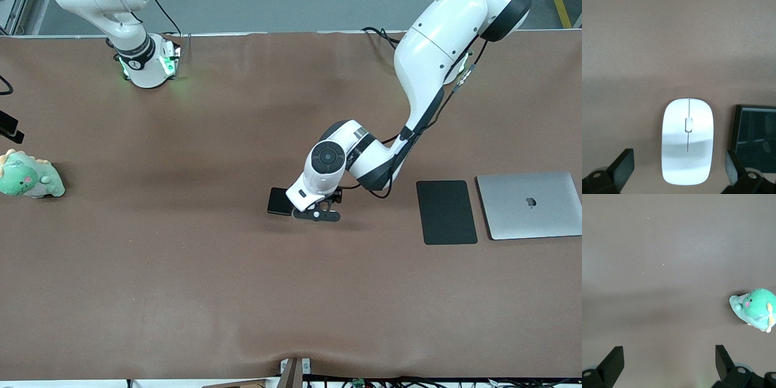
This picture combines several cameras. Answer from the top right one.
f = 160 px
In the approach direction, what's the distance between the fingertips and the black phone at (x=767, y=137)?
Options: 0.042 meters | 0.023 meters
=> 0.023 meters
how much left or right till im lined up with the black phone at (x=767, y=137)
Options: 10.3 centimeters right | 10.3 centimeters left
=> 10.3 centimeters right
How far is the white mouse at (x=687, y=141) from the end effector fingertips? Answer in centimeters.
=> 1.9 centimeters
